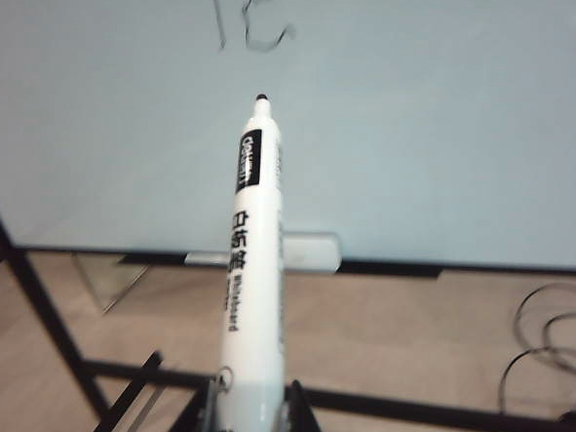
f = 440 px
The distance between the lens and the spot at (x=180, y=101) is 68.0 cm.
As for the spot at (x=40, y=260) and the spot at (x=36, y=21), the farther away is the spot at (x=40, y=260).
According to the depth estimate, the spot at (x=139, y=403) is 145.4 cm from the camera.
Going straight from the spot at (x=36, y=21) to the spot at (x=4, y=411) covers 141.2 cm.
